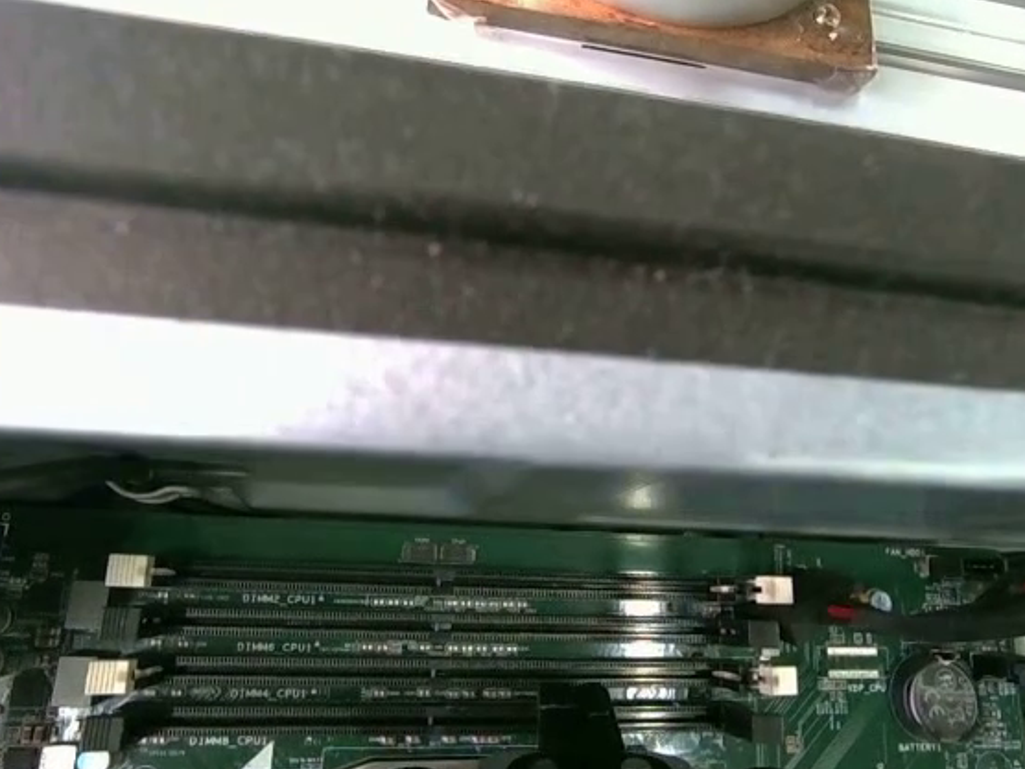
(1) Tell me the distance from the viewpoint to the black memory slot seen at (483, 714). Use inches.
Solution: 7
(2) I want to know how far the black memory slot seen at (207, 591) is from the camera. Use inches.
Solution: 6
